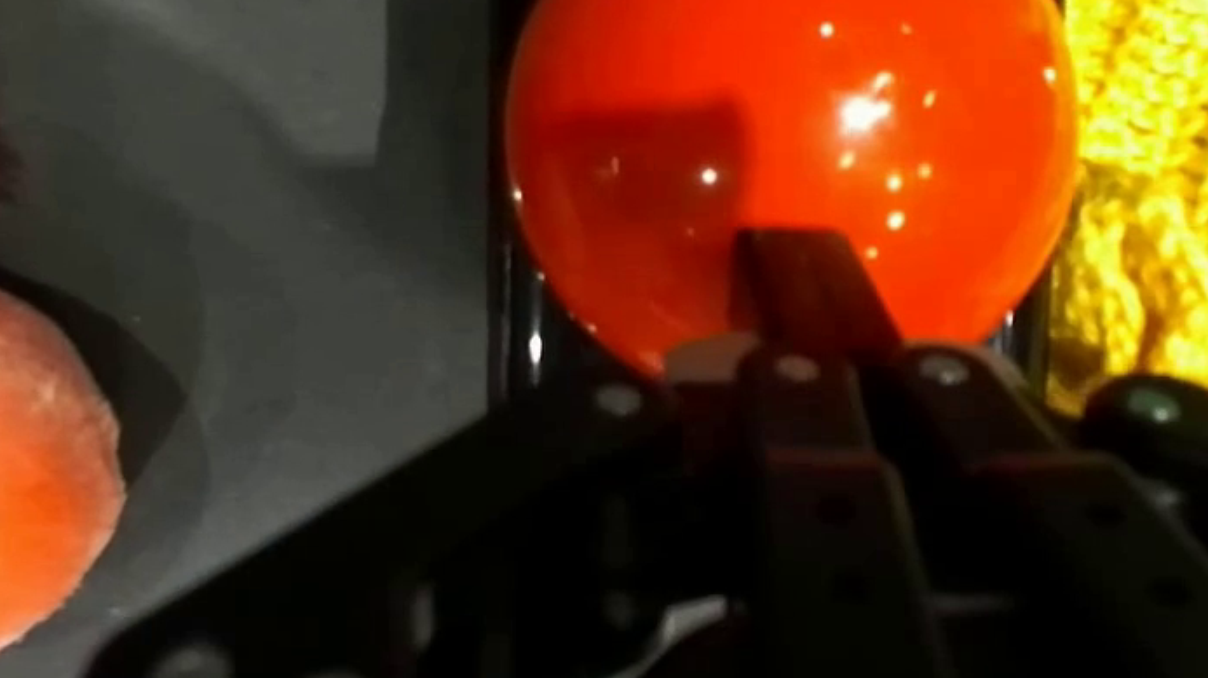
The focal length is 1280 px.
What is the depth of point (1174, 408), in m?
0.119
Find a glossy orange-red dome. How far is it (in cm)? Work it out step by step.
Pixel: (790, 74)
Edge pixels: (505, 125), (1070, 75)
Size in the image = sqrt((1070 - 505)**2 + (125 - 75)**2) = 567 px
Physical size ~ 8.2 cm
Distance from the camera = focal length * physical size / size in the image = 1280 * 8.2 / 567 = 18.5 cm
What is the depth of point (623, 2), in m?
0.180
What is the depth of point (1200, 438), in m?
0.115
